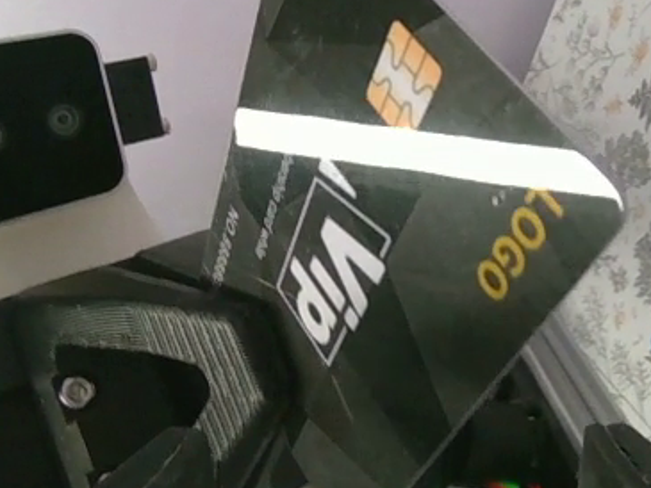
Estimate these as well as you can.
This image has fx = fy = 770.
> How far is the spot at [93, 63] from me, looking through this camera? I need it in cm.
19.4 cm.
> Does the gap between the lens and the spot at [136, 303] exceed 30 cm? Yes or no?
No.
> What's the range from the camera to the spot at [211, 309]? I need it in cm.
12.8 cm.
